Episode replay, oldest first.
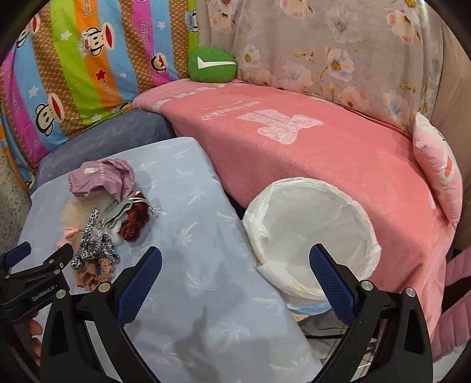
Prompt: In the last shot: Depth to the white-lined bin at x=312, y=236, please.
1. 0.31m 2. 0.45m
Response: 2

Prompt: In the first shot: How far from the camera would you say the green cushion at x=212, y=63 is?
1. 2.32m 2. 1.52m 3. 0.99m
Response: 3

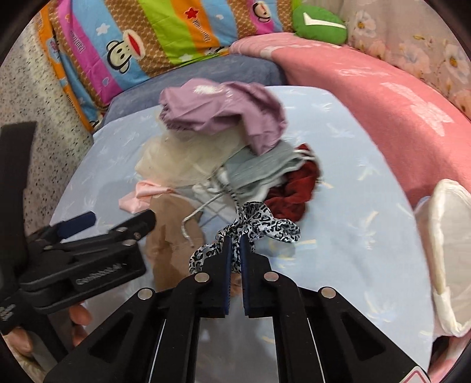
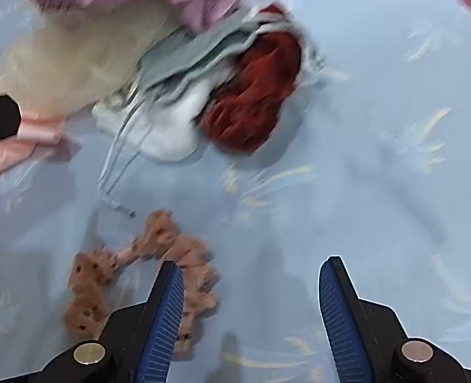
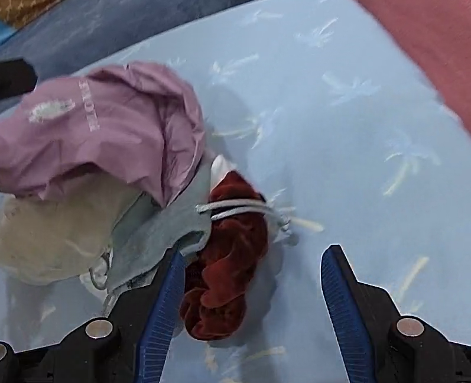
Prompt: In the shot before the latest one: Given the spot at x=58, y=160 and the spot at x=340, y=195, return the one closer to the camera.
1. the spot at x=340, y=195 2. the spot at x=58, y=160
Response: 1

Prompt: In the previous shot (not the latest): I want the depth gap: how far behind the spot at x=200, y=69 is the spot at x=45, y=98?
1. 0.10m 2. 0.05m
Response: 2

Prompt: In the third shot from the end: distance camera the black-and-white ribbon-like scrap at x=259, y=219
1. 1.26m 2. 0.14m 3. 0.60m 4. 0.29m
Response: 2

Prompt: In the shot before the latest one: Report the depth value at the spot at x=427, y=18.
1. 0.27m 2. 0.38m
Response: 1

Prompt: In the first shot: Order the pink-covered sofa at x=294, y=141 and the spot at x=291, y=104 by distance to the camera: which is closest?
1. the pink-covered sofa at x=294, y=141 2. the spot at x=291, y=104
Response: 1

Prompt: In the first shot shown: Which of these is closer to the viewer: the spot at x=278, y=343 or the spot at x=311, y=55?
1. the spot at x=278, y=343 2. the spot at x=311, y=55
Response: 1

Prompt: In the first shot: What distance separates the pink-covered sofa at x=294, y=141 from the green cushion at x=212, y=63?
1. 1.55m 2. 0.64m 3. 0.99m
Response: 3

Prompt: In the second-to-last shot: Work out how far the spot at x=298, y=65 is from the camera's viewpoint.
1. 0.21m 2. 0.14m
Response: 1

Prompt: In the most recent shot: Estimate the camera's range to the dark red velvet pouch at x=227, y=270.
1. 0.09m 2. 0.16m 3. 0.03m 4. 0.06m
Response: 2

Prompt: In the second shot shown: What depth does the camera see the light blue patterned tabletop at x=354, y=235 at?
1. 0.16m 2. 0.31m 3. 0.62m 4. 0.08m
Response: 1

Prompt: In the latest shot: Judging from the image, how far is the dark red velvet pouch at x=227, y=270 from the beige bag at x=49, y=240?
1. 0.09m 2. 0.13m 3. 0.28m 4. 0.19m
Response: 2

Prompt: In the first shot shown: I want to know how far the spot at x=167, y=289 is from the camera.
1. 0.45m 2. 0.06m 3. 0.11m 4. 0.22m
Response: 4

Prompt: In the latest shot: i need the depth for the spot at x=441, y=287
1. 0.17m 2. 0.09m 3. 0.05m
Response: 1

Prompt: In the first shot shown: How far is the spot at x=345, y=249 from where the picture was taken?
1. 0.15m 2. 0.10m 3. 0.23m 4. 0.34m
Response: 4

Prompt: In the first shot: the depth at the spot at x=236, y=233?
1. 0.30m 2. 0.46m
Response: 1

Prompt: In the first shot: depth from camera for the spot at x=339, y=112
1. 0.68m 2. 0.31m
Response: 1

